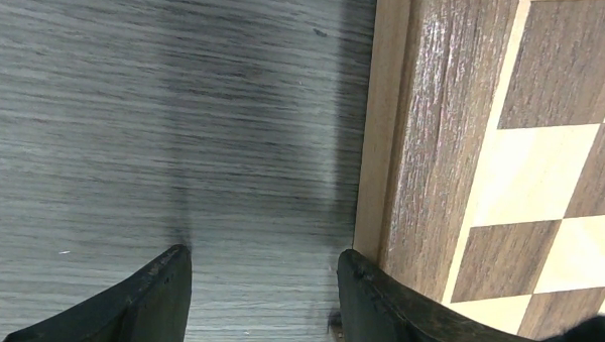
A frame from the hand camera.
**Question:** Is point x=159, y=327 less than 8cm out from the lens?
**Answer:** No

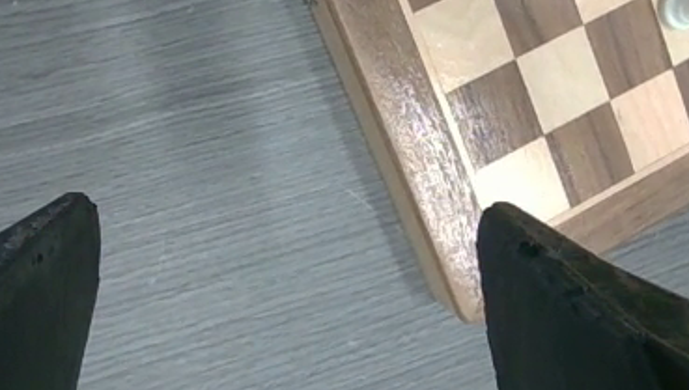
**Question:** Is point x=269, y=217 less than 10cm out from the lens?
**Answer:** No

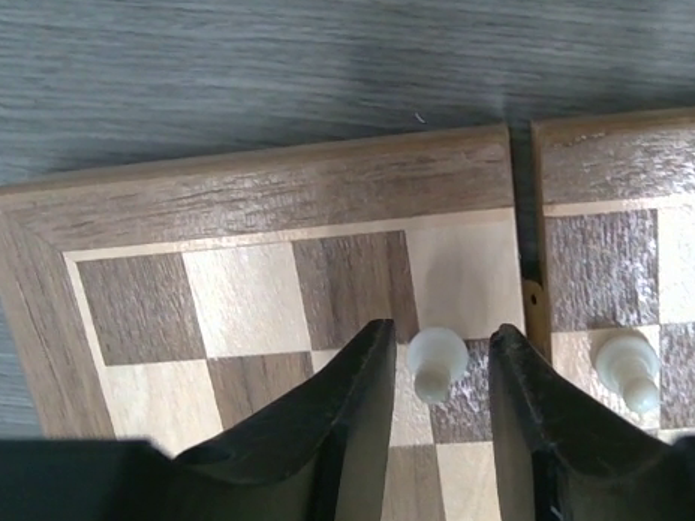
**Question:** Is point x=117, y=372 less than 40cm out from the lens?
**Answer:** Yes

